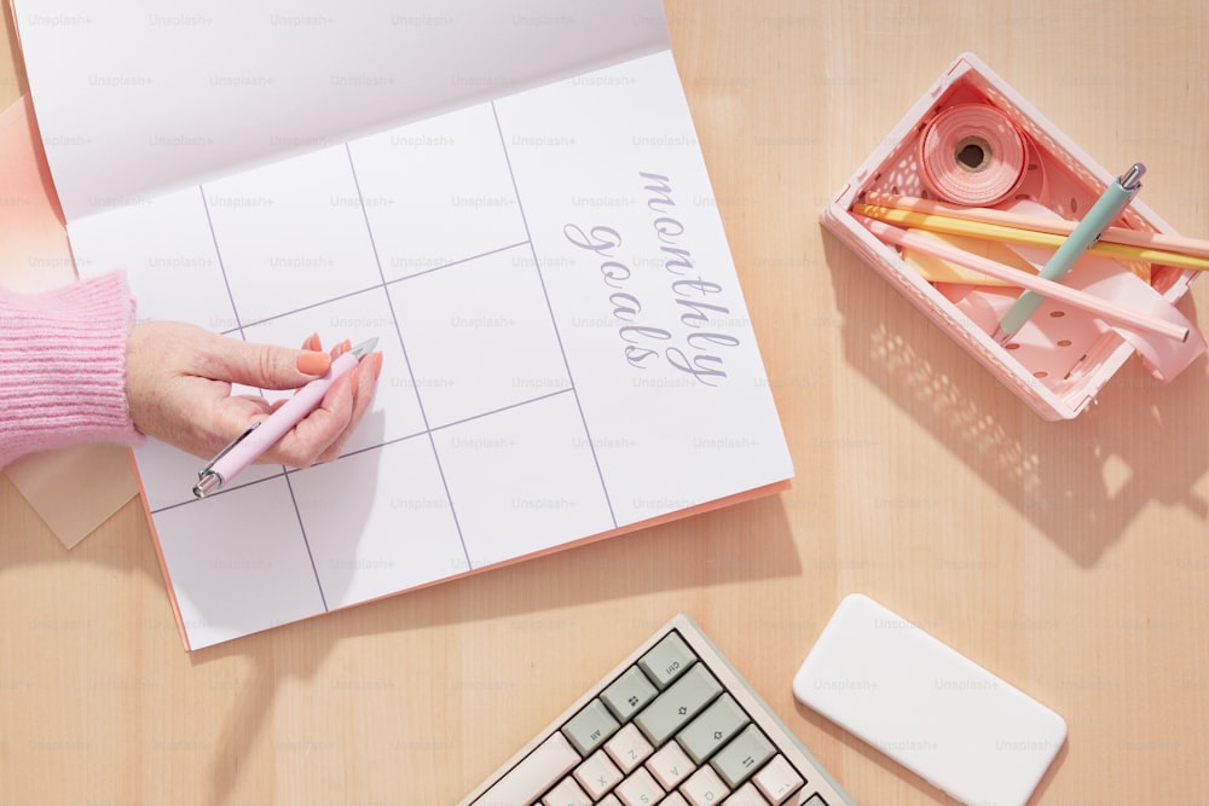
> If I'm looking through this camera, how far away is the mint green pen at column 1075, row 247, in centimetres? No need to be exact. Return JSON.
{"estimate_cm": 58}
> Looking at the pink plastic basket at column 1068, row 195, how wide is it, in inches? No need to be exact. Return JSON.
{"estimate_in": 4}
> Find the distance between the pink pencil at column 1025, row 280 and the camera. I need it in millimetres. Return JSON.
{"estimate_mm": 585}
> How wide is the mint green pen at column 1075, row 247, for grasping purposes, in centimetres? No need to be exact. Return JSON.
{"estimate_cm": 1}
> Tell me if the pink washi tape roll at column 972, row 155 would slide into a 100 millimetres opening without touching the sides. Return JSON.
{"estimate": true}
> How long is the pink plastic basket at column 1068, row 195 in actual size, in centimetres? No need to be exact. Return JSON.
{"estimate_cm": 16}
